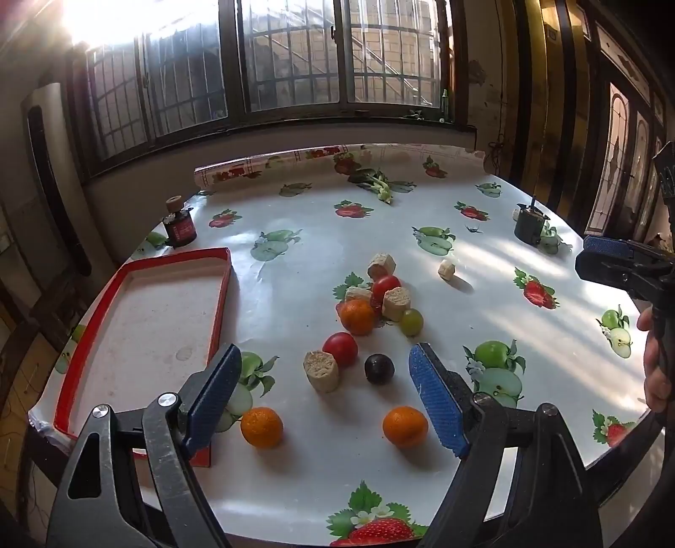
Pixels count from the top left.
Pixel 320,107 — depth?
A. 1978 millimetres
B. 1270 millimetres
B.
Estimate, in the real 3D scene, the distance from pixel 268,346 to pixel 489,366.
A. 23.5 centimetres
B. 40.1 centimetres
A.
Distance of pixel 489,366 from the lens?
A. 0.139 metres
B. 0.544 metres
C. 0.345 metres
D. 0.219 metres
D.
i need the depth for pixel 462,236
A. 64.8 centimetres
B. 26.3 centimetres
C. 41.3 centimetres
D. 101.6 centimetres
C.
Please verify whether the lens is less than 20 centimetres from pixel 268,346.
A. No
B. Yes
A.
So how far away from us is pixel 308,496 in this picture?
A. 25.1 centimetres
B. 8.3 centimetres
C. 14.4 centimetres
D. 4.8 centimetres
C.
